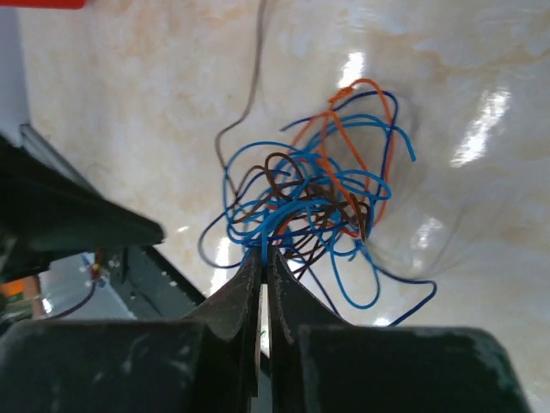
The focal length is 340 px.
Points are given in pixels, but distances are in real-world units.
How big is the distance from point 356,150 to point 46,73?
1.665ft

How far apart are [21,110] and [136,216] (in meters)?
0.599

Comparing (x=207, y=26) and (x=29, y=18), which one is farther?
(x=29, y=18)

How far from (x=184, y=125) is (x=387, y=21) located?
0.191 m

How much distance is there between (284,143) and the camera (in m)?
0.230

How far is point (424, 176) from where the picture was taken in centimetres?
17.5

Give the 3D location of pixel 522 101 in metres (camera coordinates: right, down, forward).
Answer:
(0.105, -0.046, 0.141)

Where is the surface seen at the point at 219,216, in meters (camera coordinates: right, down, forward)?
(-0.048, 0.006, 0.295)

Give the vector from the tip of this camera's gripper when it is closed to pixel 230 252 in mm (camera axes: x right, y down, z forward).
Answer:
(-35, 18, 149)

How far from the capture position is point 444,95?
0.524 ft

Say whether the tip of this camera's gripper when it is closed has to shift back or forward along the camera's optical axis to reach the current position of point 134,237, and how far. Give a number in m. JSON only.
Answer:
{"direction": "forward", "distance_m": 0.040}

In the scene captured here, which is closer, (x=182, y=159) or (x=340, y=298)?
(x=340, y=298)

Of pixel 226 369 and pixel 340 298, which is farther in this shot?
pixel 340 298

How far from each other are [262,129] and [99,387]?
22.3 centimetres

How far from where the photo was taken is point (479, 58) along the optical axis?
14.7 cm

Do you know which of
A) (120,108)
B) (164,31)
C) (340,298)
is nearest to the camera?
(340,298)

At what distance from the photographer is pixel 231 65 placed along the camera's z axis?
9.66 inches

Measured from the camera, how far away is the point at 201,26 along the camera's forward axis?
0.257 meters

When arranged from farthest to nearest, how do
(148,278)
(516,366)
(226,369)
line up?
(148,278)
(516,366)
(226,369)

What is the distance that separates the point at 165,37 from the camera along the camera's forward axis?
11.38 inches

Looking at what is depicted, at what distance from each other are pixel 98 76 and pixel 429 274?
0.400 meters

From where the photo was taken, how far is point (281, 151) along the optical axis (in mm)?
233

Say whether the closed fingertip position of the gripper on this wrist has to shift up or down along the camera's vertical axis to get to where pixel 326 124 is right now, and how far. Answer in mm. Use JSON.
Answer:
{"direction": "up", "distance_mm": 72}

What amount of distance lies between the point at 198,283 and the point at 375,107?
0.247 meters

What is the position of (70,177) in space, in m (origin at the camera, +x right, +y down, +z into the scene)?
(-0.305, -0.047, 0.498)

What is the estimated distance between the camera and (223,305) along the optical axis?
0.084 metres

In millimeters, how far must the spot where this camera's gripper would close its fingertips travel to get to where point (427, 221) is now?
91
